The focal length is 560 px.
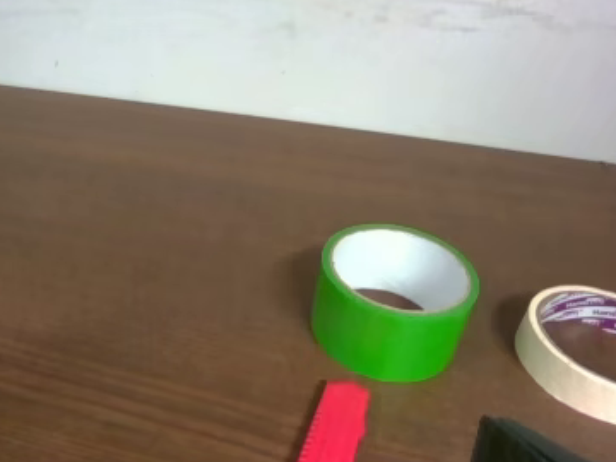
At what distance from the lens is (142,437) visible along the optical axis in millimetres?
271

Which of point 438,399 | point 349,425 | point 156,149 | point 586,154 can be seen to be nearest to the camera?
point 349,425

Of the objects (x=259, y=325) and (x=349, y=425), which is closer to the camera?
(x=349, y=425)

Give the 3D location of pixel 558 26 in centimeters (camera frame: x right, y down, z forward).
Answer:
(22.7, -18.9, 56.1)

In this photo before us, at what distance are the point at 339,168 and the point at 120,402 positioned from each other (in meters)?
0.327

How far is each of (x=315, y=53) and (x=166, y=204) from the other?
243 millimetres

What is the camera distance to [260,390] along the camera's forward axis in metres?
0.308

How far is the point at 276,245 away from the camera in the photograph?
0.425m

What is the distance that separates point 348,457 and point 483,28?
0.444 m

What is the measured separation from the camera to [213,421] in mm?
286

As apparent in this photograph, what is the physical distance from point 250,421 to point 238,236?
17.1 centimetres

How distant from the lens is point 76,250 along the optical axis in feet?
1.270

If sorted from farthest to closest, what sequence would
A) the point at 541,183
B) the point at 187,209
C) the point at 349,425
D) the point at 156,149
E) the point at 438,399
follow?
1. the point at 541,183
2. the point at 156,149
3. the point at 187,209
4. the point at 438,399
5. the point at 349,425

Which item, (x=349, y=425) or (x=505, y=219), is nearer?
(x=349, y=425)

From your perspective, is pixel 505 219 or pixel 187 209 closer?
pixel 187 209

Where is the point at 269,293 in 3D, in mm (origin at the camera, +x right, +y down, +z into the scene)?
(-27, 42, 378)

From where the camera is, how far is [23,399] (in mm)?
276

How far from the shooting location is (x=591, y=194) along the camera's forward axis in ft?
1.840

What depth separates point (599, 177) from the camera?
1.953 ft

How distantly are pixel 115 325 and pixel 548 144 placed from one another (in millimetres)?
489

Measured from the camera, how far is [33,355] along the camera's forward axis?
0.988ft

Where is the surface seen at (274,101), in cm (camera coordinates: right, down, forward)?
(-3.9, -14.2, 61.8)

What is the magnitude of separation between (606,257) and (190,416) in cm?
35.3
